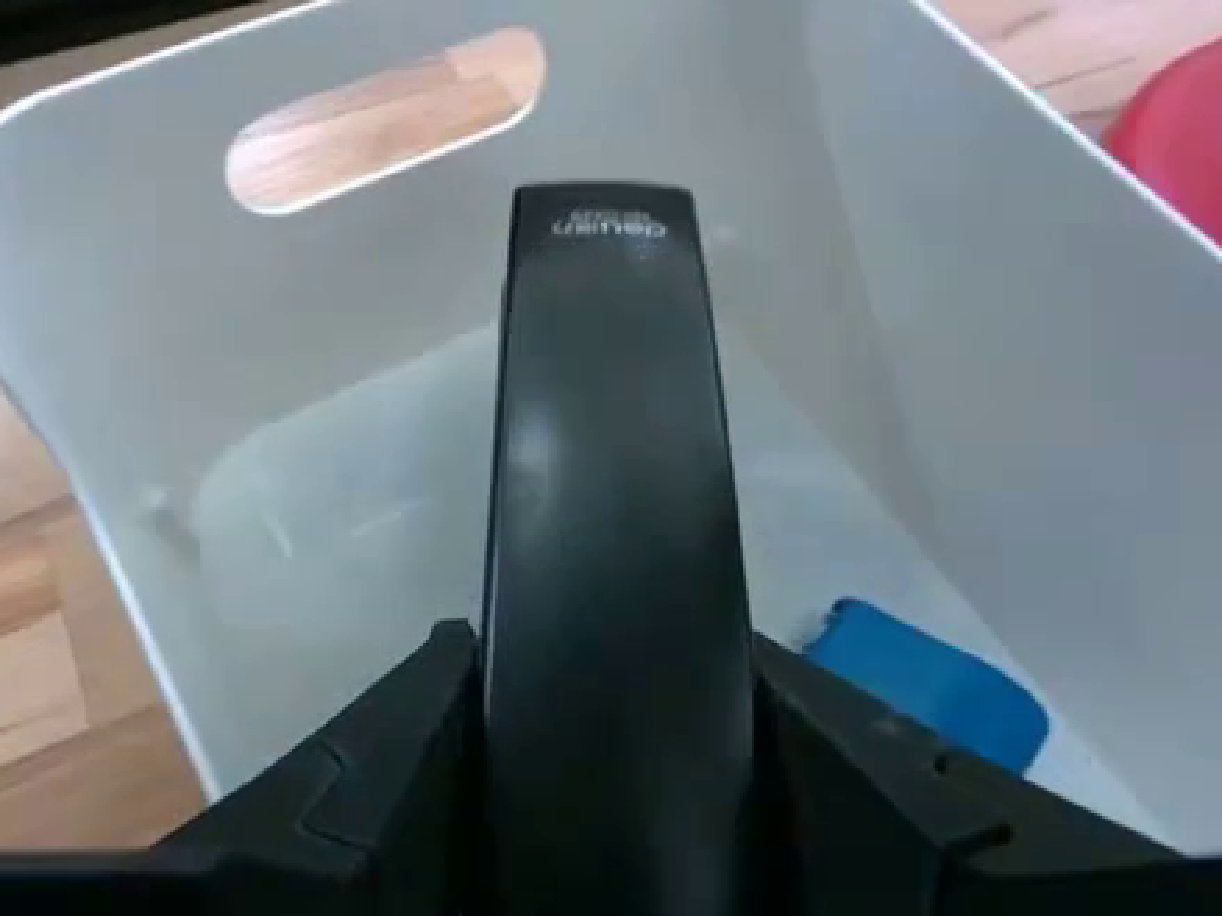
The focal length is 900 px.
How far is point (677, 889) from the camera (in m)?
0.08
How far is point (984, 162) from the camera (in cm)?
13.0
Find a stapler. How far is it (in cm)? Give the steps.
Position in the image: (602, 502)
Opposite edges: (485, 590), (747, 590)
Span in the image = 747 − 485 = 262 px
True span ≈ 2.7 cm
Depth = focal length × true span ÷ span in the image = 900 × 2.7 ÷ 262 = 9.3 cm
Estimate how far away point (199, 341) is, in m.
0.15
